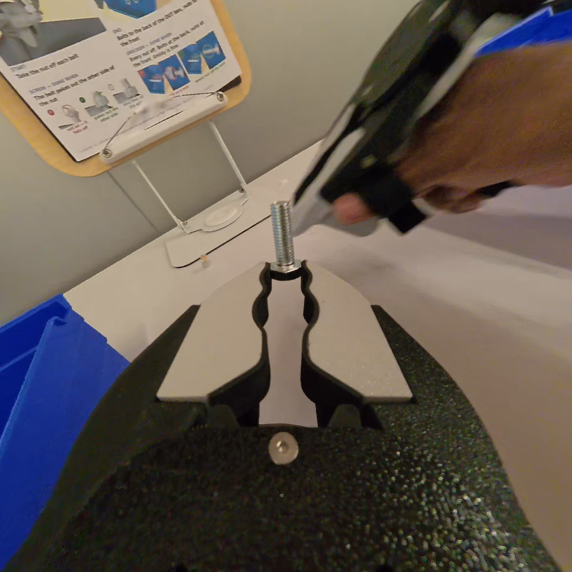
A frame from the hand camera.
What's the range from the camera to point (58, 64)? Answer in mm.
304 mm
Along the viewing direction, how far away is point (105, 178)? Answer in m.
0.425 m
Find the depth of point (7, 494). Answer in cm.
8.6 cm
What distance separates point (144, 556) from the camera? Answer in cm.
3.7 cm
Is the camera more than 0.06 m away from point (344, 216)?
yep
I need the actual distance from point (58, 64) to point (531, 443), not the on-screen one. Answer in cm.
57.6 cm
